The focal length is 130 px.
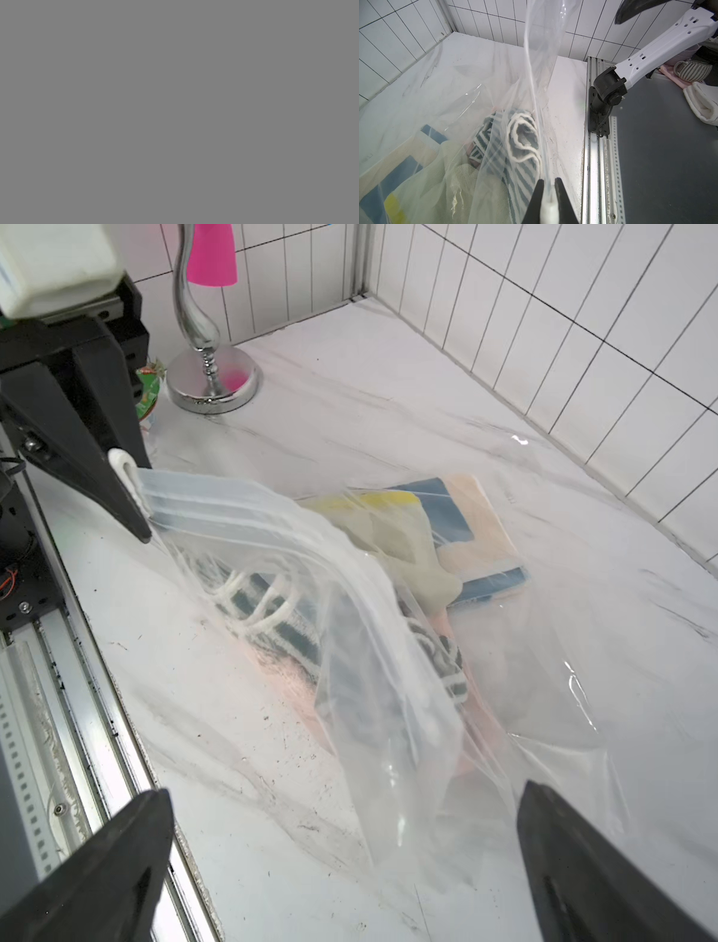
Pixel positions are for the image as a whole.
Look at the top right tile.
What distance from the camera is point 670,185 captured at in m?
0.354

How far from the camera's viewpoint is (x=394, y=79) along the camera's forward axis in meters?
0.455

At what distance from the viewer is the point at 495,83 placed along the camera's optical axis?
1.581 ft

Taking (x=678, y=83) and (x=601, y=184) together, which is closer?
(x=601, y=184)

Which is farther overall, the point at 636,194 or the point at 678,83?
the point at 678,83

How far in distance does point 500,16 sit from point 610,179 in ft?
2.457

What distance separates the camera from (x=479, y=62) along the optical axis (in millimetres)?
532

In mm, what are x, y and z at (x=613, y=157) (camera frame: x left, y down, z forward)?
(-212, 130, 382)

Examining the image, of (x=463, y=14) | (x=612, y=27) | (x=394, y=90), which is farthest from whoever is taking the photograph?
(x=463, y=14)

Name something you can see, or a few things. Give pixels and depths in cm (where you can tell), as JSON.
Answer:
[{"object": "ribbed grey mug", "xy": [693, 70]}, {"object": "pink cloth", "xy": [670, 76], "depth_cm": 57.1}]

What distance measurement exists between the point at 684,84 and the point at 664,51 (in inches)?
16.35

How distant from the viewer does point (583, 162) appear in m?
0.367

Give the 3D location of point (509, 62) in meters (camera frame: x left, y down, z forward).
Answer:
(0.148, -0.205, 0.552)

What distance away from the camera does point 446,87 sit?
0.449m

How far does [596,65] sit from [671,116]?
349mm

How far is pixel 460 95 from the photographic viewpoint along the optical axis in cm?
43.8

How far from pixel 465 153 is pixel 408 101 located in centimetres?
27.0

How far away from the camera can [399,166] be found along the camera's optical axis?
31.7 centimetres
